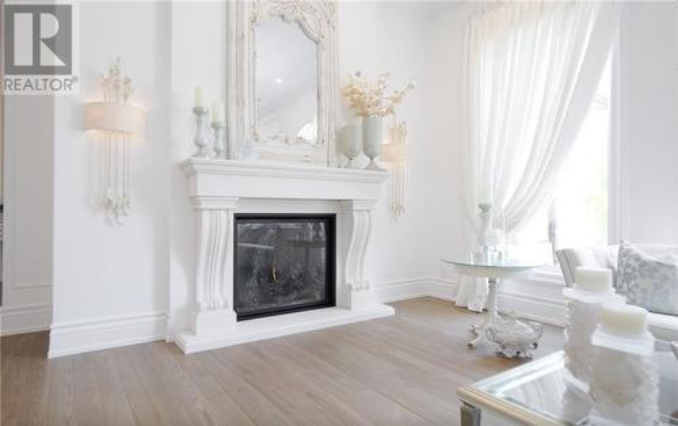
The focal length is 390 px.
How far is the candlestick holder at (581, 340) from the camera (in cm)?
121.7
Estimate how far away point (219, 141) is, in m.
2.956
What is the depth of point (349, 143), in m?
3.553
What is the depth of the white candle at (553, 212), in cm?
351.8
